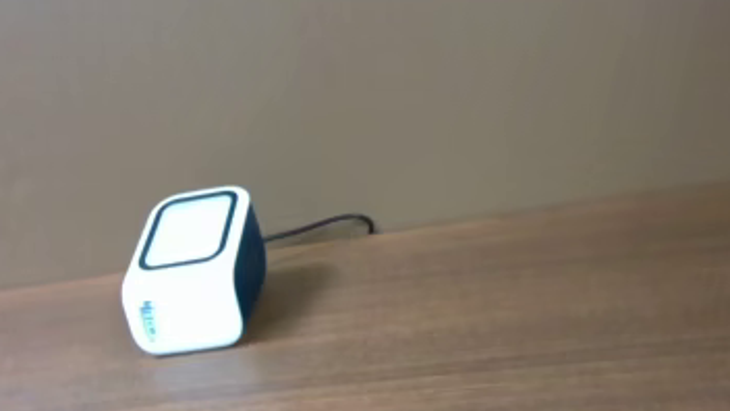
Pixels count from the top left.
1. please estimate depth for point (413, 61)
About 576 mm
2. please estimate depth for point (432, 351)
About 443 mm
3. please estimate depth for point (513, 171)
About 601 mm
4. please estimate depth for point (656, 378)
About 364 mm
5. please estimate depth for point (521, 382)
About 390 mm
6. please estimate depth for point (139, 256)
About 539 mm
